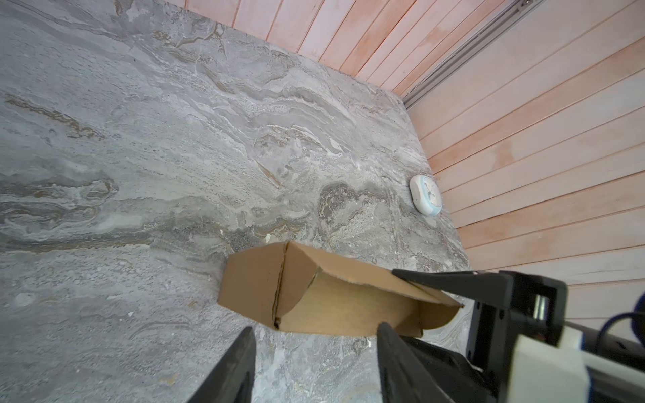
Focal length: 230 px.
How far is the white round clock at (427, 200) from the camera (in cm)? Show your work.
Physical size ≈ 10.1 cm
Endpoints: (421, 175), (431, 215)
Size in the image = √((431 - 421)² + (215 - 175)²) = 41 px
Depth = focal length · physical size / size in the image = 230 · 10.1 / 41 = 56.7 cm
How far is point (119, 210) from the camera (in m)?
0.232
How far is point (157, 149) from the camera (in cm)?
27.2
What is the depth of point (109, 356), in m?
0.194
